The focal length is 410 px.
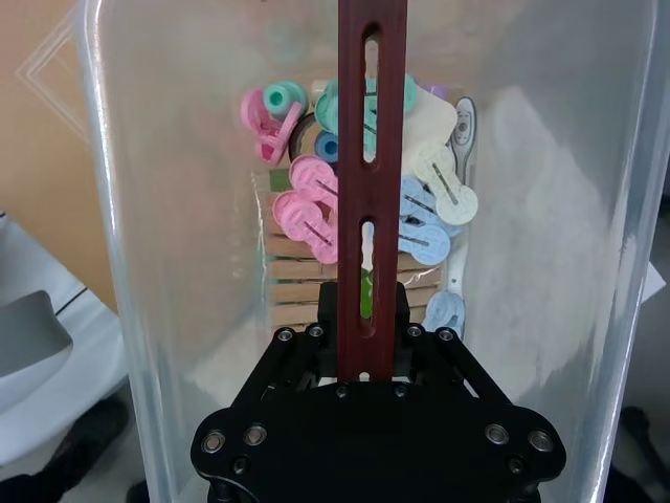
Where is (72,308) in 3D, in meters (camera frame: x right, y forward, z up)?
(-0.421, 0.659, -0.091)

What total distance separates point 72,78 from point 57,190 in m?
0.130

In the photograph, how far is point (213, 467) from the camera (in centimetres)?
10.3

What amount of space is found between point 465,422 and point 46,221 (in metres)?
0.544

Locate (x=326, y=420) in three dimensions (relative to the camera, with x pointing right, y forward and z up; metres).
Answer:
(-0.002, 0.115, -0.047)

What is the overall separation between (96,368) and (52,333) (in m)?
0.317

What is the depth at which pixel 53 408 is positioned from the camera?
2.604 feet

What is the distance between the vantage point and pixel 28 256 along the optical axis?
2.060ft

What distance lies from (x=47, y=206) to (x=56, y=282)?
0.668 feet

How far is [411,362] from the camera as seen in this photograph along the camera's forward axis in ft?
0.484

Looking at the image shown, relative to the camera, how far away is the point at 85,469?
107.5 cm

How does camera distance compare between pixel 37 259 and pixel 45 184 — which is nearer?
pixel 45 184

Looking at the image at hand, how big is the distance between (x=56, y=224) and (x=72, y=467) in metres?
0.876

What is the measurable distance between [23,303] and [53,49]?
0.987ft

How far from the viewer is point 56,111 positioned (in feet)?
1.522

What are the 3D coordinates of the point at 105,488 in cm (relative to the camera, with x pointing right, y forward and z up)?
(-63.1, 112.8, -65.5)

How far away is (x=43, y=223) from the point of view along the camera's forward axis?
0.492 meters

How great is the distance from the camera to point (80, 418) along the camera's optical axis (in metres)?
1.085

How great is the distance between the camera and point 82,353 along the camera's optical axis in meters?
0.743
